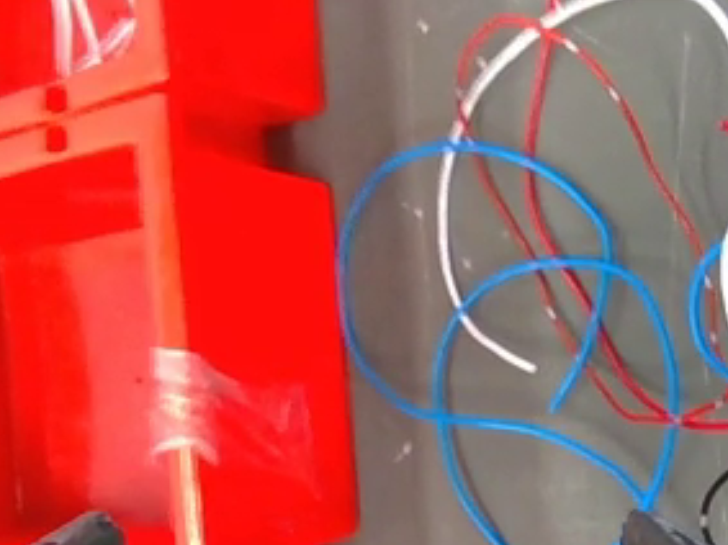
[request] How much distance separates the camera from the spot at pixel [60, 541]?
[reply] Roughly 0.125 m
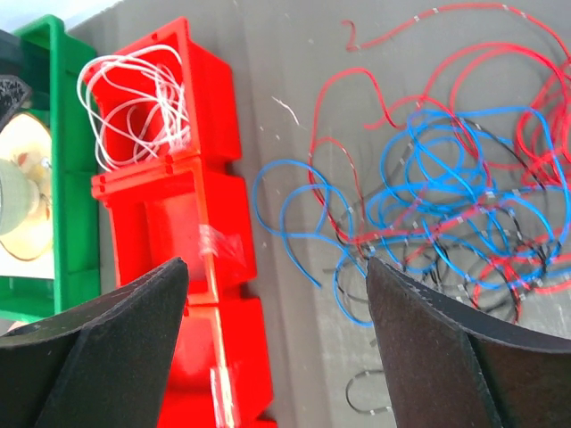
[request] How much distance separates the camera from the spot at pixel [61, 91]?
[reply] Roughly 0.406 m
